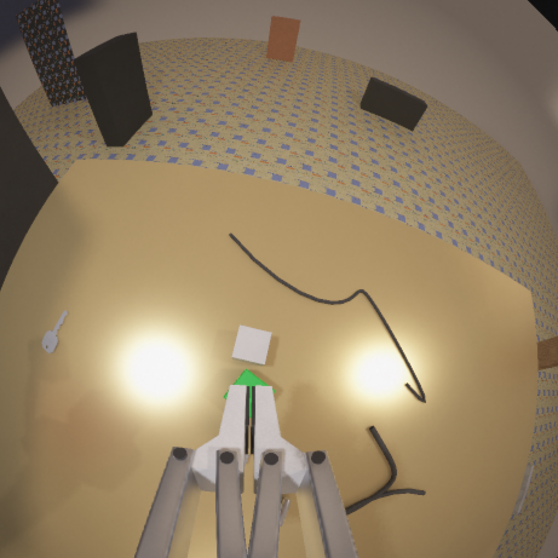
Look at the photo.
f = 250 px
[INFO] the cube at (251, 345) distance from the key at (52, 335): 23.2 cm
[INFO] the cube at (251, 345) depth: 20.8 cm
[INFO] farther of the key at (52, 335) and the plug at (285, 510): the key
[INFO] nearest to cam (the point at (67, 128)|the point at (294, 324)): the point at (294, 324)
[INFO] the point at (494, 370) distance from viewpoint: 27.3 cm
[INFO] viewer distance to the point at (156, 249): 25.8 cm
